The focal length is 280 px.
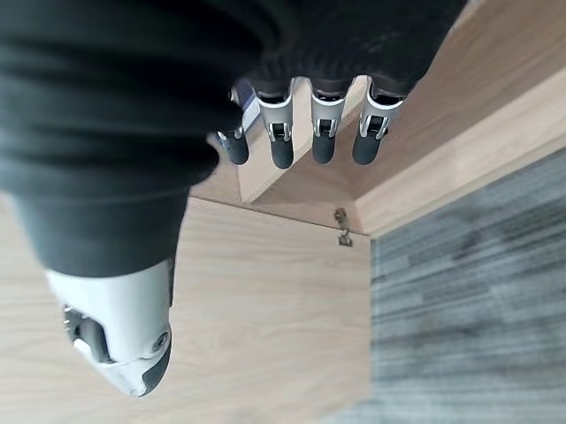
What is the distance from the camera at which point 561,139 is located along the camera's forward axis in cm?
48.7

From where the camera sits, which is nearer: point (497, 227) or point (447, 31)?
point (447, 31)

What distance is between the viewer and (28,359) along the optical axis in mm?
315

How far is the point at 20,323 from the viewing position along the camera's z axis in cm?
31.5

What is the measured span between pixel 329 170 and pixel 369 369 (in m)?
0.506

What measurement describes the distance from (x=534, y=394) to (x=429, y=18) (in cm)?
73.5

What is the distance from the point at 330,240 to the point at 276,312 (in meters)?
0.226

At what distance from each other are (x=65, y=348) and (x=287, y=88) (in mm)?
390

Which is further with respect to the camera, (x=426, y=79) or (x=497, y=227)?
(x=426, y=79)

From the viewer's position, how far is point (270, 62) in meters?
0.076

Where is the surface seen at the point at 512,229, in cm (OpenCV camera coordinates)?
(49.5, 1.0, 57.0)

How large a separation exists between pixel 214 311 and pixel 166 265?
424mm

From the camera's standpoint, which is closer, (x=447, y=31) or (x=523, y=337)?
(x=447, y=31)

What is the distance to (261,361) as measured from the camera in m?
0.503

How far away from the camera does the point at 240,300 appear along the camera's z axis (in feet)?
1.620

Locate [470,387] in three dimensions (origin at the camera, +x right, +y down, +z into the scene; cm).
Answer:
(42.5, 34.3, 58.8)

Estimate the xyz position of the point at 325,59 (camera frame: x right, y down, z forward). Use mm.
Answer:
(15, -43, 74)

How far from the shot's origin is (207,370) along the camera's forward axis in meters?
0.440

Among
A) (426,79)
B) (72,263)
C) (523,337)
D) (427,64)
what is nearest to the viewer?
(72,263)

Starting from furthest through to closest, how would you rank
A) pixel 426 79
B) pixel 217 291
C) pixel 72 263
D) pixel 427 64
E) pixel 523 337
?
pixel 426 79 > pixel 523 337 > pixel 217 291 > pixel 427 64 > pixel 72 263

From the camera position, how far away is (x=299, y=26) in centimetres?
6.0

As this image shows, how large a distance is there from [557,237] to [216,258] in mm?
628

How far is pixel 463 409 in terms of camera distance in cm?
59.1
